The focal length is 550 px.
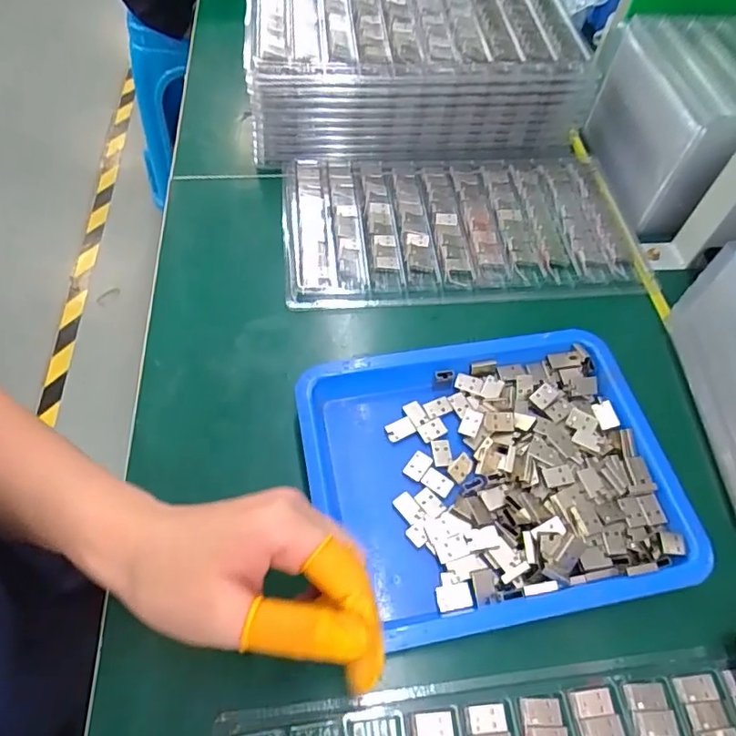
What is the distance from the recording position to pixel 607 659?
0.973 feet

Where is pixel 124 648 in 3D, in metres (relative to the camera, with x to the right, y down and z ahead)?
(-0.120, 0.138, 0.268)

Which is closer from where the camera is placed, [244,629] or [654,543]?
[244,629]

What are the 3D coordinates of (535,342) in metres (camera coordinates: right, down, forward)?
(0.116, -0.018, 0.379)

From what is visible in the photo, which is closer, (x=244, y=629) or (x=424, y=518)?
(x=244, y=629)

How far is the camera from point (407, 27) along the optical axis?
1.571 feet

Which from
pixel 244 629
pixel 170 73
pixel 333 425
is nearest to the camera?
pixel 244 629

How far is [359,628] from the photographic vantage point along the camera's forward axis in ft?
0.72

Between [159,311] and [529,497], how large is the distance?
0.29 m

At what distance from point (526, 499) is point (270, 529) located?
6.56 inches

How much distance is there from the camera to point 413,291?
0.43 metres

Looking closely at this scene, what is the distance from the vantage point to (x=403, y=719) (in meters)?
0.27

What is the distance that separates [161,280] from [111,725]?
291 millimetres

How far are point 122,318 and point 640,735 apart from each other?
1398 millimetres

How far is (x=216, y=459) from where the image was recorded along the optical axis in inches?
13.86

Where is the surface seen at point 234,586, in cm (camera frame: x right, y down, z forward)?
(-5.4, 8.8, 21.9)

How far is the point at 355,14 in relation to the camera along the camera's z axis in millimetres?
475

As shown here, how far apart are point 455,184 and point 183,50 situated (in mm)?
965

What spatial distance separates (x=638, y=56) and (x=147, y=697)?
601mm

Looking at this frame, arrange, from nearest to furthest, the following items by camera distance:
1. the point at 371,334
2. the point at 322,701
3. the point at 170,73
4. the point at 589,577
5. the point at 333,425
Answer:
the point at 322,701, the point at 589,577, the point at 333,425, the point at 371,334, the point at 170,73

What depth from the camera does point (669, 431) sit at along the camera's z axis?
402mm

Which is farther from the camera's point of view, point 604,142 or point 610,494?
point 604,142

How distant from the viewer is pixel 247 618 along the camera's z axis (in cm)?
21.8
